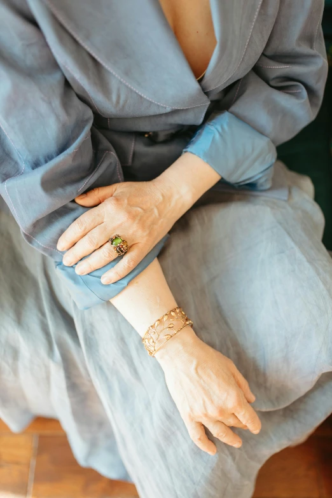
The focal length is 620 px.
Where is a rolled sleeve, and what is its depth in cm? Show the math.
Position in the image: (233, 149)
Edge pixels: (197, 131), (270, 166)
Span in pixels = √((270 - 197)² + (166 - 131)²) = 81 px
Actual span ≈ 10.2 cm
Distance = focal length · actual span / span in pixels = 620 · 10.2 / 81 = 78.1 cm
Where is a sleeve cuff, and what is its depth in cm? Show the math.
Position in the image: (93, 283)
Edge pixels: (70, 292), (169, 236)
Span in pixels = √((169 - 70)² + (292 - 236)²) = 114 px
Actual span ≈ 13.4 cm
Distance = focal length · actual span / span in pixels = 620 · 13.4 / 114 = 72.9 cm
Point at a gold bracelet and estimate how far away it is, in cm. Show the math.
Position in the image: (165, 327)
Edge pixels: (145, 347), (184, 312)
Span in pixels = √((184 - 145)² + (347 - 312)²) = 52 px
Actual span ≈ 6.2 cm
Distance = focal length · actual span / span in pixels = 620 · 6.2 / 52 = 73.9 cm
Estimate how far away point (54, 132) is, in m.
0.662
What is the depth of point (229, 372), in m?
0.745
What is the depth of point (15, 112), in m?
0.643
